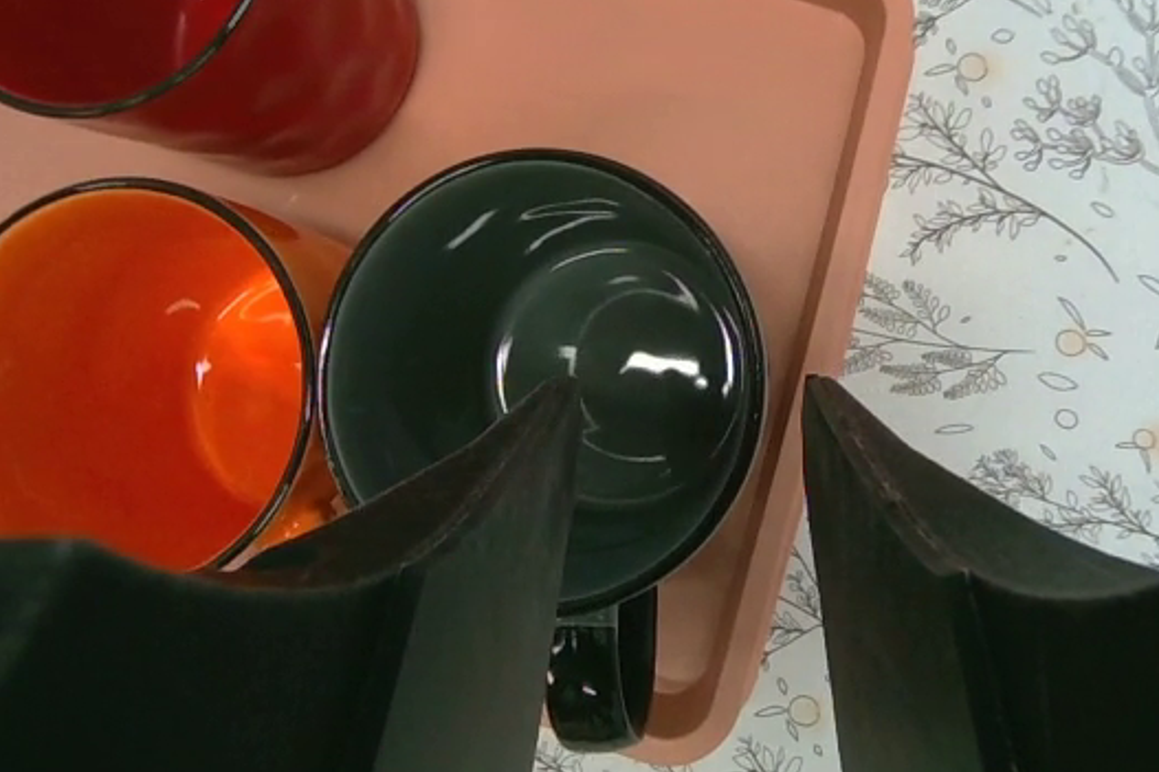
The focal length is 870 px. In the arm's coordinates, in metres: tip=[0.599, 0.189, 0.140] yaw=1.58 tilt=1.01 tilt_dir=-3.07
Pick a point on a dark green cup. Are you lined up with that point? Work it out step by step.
Dark green cup: at (533, 265)
Spot straight below the gripper: (705, 397)
Error right in the image ≈ -0.038 m
Error up in the image ≈ 0.028 m
Image right, in the arm's axes = (cos(yaw), sin(yaw)) = (cos(1.58), sin(1.58)) = (-0.009, 1.000)
Image up, in the arm's axes = (-sin(yaw), cos(yaw)) = (-1.000, -0.009)
Move = error right × image right + error up × image up = -0.038 × (-0.009, 1.000) + 0.028 × (-1.000, -0.009) = (-0.028, -0.038) m
Goal = tip + move = (0.599, 0.189) + (-0.028, -0.038) = (0.571, 0.151) m
Distance to move = √((-0.028)² + (-0.038)²) = 0.047 m
Lined up (within 0.02 m)? 0.047 ≥ 0.02, so no
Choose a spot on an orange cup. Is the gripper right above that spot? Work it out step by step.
Orange cup: at (157, 306)
Spot straight below the gripper: (705, 397)
Error right in the image ≈ -0.147 m
Error up in the image ≈ 0.023 m
Image right, in the arm's axes = (cos(yaw), sin(yaw)) = (cos(1.58), sin(1.58)) = (-0.009, 1.000)
Image up, in the arm's axes = (-sin(yaw), cos(yaw)) = (-1.000, -0.009)
Move = error right × image right + error up × image up = -0.147 × (-0.009, 1.000) + 0.023 × (-1.000, -0.009) = (-0.022, -0.147) m
Goal = tip + move = (0.599, 0.189) + (-0.022, -0.147) = (0.577, 0.042) m
Distance to move = √((-0.022)² + (-0.147)²) = 0.149 m
Lined up (within 0.02 m)? 0.149 ≥ 0.02, so no
